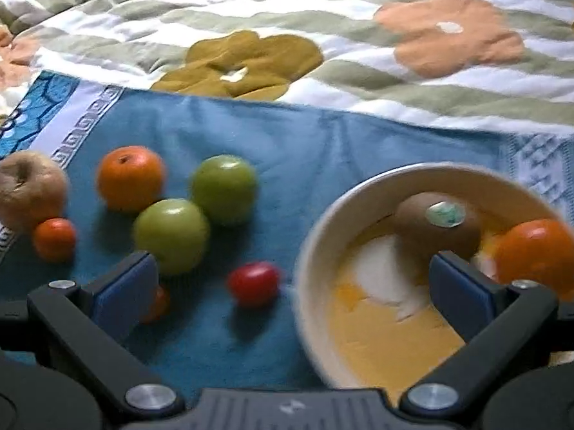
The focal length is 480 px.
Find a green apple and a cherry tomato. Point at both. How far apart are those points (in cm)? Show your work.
Green apple: pixel (171, 229), depth ≈ 31.4 cm
Cherry tomato: pixel (252, 284), depth ≈ 30.2 cm
Gap in the image plane ≈ 6.5 cm
Depth gap = 31.4 - 30.2 = 1.2 cm
Total distance = √(gap in the image plane² + depth gap²) = √(6.5² + 1.2²) = 6.6 cm
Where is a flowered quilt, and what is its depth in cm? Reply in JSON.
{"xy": [453, 28], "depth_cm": 84.4}
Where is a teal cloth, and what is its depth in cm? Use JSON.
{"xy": [306, 153], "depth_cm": 41.1}
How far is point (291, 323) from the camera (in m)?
0.300
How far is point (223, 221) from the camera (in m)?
0.346
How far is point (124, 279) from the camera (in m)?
0.109
